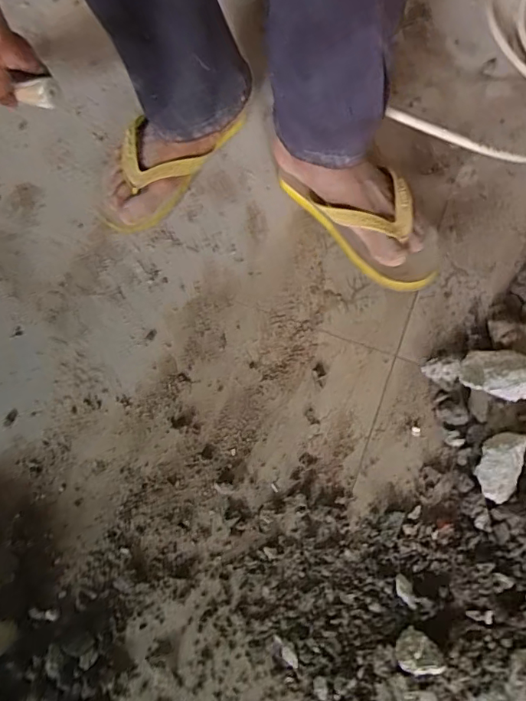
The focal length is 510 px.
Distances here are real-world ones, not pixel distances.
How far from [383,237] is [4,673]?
1.770 feet

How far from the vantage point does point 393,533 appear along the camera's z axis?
0.49 metres

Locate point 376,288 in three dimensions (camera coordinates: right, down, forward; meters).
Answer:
(0.129, -0.070, 0.572)

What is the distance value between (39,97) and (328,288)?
0.40 metres

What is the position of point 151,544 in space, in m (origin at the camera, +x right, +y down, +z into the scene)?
(-0.110, 0.193, 0.504)

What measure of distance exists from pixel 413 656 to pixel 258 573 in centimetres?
15.4

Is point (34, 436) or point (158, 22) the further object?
point (34, 436)

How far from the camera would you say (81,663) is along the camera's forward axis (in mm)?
458

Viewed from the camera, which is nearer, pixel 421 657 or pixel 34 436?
pixel 421 657

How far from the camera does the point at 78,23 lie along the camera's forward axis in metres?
0.74

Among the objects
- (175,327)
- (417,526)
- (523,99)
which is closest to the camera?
(417,526)

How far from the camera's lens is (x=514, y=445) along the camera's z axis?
1.595ft

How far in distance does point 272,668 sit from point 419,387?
1.011 ft

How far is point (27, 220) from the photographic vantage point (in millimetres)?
626

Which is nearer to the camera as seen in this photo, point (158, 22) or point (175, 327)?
point (158, 22)

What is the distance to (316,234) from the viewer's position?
59.8cm

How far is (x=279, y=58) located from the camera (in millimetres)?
463

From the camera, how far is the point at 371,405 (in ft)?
1.75

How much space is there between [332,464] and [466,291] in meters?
0.25

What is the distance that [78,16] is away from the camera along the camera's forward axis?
74.1cm

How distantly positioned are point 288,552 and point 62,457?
0.827 ft

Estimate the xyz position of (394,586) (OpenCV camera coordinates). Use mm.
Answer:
(125, 224, 474)

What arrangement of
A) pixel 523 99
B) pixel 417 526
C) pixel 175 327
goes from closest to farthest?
pixel 417 526
pixel 175 327
pixel 523 99
